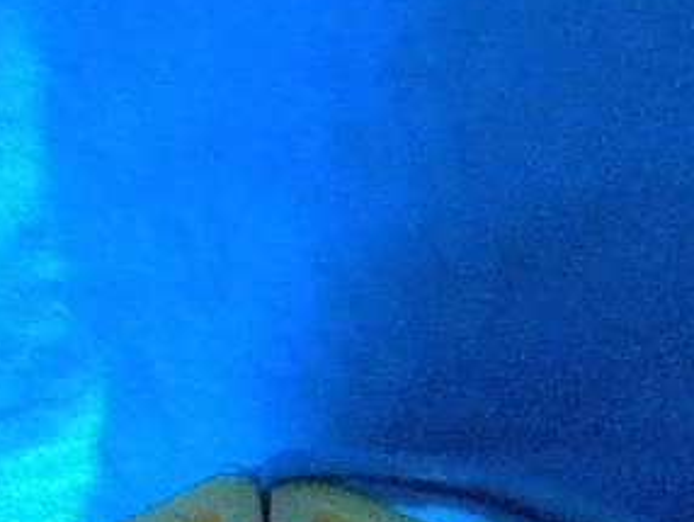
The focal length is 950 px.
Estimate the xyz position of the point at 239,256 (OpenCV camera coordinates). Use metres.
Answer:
(-0.014, -0.001, 0.121)

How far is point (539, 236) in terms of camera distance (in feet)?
0.35

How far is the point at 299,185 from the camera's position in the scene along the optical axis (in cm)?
11.5

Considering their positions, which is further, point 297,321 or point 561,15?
point 297,321

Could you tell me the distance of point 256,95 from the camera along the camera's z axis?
0.11m

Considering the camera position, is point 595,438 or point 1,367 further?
point 1,367

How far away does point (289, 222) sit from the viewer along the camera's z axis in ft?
0.38

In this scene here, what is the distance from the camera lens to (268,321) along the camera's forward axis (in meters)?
0.12

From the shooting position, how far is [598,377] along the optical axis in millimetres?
109

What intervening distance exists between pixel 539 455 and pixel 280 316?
0.04 meters

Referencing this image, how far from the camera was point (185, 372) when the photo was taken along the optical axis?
5.12 inches

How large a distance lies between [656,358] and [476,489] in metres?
0.03

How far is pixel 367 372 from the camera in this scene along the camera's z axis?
0.12m

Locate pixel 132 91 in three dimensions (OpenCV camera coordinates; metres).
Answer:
(-0.028, -0.022, 0.119)

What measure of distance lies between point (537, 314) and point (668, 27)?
0.03 m

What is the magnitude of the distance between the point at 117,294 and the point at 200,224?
0.02m

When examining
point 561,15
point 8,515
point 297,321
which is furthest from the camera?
point 8,515

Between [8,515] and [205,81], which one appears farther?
[8,515]

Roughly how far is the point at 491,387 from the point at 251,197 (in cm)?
3.6

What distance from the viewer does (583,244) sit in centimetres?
10.4

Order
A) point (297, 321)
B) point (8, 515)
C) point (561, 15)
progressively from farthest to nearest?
point (8, 515), point (297, 321), point (561, 15)

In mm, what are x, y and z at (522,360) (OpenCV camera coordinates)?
(20, 11, 112)

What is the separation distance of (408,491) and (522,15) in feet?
0.19
